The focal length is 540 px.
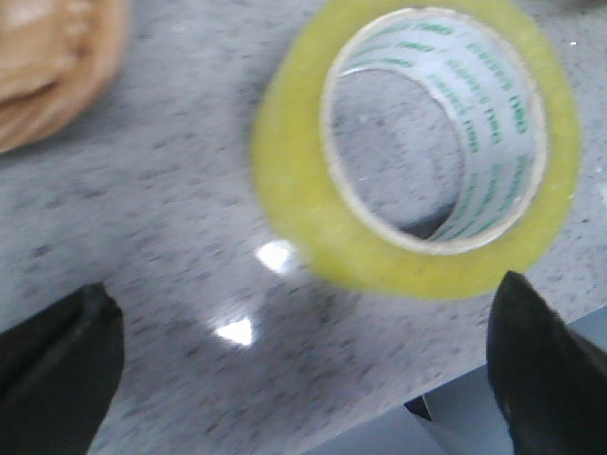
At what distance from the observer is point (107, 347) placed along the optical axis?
94 millimetres

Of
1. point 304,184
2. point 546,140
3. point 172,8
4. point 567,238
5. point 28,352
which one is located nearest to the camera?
point 28,352

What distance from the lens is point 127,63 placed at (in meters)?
0.198

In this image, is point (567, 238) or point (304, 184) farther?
point (567, 238)

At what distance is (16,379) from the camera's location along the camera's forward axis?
0.073 metres

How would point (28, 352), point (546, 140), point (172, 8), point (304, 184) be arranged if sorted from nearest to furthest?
point (28, 352)
point (304, 184)
point (546, 140)
point (172, 8)

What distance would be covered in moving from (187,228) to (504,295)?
12.5 centimetres

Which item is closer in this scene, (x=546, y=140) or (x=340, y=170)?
(x=340, y=170)

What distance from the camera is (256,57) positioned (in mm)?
210

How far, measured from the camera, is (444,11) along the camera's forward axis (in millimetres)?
180

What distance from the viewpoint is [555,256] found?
234 millimetres

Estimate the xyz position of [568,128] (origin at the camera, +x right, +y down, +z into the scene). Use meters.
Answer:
(0.092, -0.034, 0.186)

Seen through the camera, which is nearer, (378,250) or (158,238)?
(378,250)

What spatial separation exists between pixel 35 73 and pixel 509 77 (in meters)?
0.150

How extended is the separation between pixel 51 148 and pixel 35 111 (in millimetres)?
64

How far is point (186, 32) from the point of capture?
8.04 inches

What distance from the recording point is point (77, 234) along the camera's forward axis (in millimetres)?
187

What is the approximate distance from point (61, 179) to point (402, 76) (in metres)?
0.137

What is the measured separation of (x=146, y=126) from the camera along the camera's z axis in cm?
19.7

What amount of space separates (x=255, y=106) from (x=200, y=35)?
0.109 feet

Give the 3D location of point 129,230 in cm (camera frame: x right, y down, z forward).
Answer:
(-6.0, 0.1, 19.2)

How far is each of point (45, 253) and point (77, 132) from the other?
0.042 m

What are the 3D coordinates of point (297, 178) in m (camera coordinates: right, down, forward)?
(-0.002, -0.014, 0.160)
